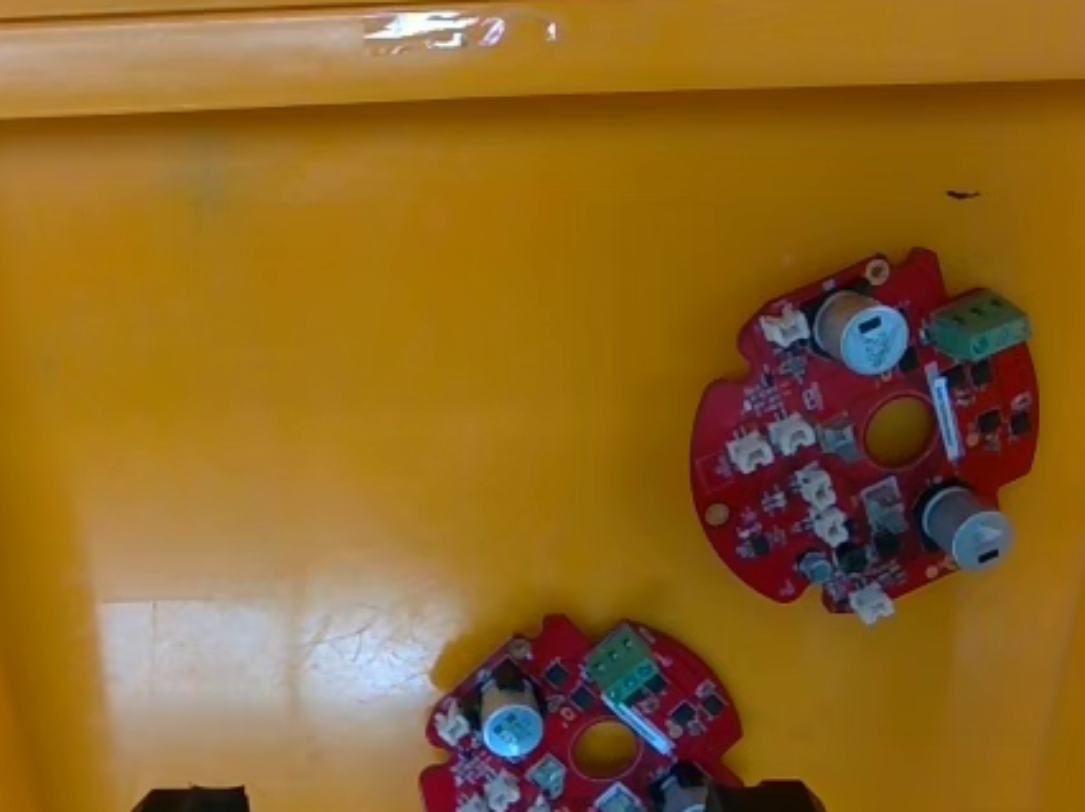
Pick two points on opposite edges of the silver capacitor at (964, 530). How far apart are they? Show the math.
True span: about 1.5 cm
Edge pixels: (947, 551), (987, 504)
Span in pixels = sqrt((987 - 947)^2 + (551 - 504)^2) = 62 px
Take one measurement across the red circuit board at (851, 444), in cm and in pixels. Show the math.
True span: about 7.4 cm
Edge pixels: (730, 567), (944, 352)
Span in pixels = sqrt((944 - 730)^2 + (567 - 352)^2) = 303 px
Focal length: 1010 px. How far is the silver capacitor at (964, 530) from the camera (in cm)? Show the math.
Depth = focal length * true span / span in pixels = 1010 * 1.5 / 62 = 24.4 cm
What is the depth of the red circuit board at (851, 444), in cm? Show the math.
Depth = focal length * true span / span in pixels = 1010 * 7.4 / 303 = 24.7 cm
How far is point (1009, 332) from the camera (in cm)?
22.7
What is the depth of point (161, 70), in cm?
16.3
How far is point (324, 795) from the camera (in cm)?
29.8
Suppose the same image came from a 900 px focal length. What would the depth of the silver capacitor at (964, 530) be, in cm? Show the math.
Depth = focal length * true span / span in pixels = 900 * 1.5 / 62 = 21.8 cm
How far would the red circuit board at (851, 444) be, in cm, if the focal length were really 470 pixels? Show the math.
Depth = focal length * true span / span in pixels = 470 * 7.4 / 303 = 11.5 cm
